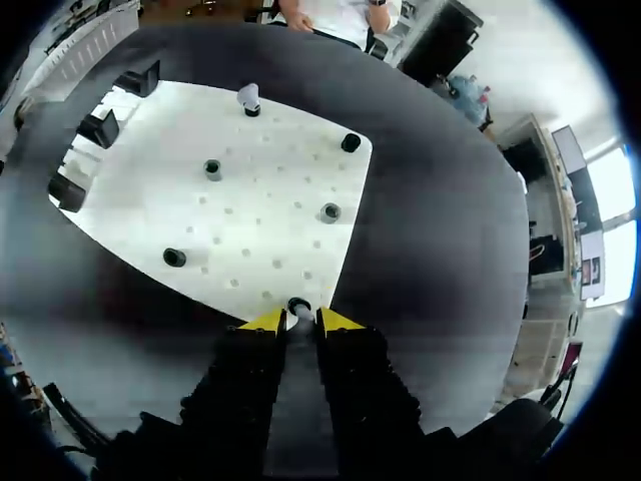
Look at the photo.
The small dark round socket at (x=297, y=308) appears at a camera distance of 3.9 inches.
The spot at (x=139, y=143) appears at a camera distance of 4.7 inches.
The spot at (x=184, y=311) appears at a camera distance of 4.4 inches.
